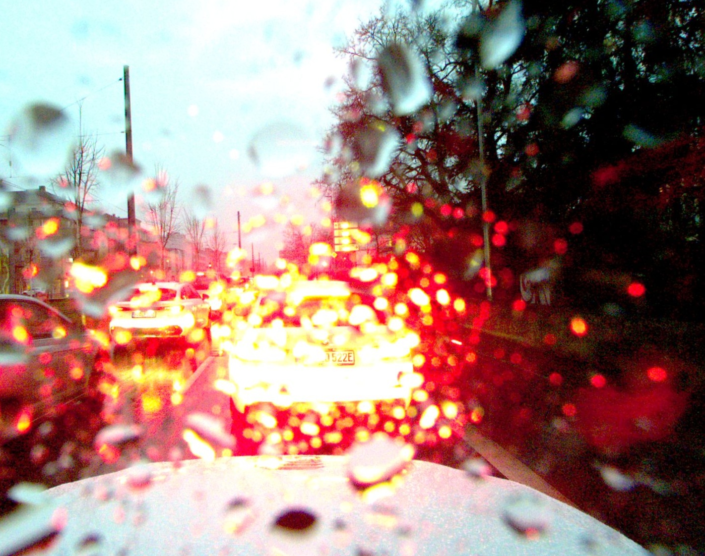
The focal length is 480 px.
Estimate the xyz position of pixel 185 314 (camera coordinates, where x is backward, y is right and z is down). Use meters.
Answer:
(-10.45, -3.81, 0.81)

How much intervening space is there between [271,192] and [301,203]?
8.09 m

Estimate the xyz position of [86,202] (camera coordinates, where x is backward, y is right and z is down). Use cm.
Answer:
(-1340, -803, -226)

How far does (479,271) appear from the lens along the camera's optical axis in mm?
15670

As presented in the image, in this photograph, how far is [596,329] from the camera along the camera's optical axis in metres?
7.69

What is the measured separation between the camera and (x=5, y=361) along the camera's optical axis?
350 centimetres

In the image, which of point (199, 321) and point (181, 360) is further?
point (199, 321)

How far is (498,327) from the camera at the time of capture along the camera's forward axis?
10.8 m

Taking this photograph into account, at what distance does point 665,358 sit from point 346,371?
169 inches

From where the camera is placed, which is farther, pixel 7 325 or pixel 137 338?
pixel 137 338

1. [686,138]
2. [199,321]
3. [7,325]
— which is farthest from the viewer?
[199,321]

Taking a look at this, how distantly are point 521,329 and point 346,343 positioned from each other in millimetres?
6400

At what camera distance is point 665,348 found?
6465 mm

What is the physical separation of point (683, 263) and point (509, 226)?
7182 millimetres

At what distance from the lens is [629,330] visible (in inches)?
276

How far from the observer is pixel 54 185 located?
1279 centimetres

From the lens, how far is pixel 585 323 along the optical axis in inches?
313

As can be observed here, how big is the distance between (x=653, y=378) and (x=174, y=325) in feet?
27.4

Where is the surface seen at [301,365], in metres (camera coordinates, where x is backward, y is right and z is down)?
(-4.32, -0.48, 0.78)

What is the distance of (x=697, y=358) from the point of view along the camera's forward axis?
6016mm

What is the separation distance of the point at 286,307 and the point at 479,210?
1196 cm

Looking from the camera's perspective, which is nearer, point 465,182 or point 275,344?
point 275,344

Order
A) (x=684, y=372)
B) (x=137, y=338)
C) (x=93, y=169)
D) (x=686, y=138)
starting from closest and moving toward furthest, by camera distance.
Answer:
(x=684, y=372), (x=686, y=138), (x=137, y=338), (x=93, y=169)
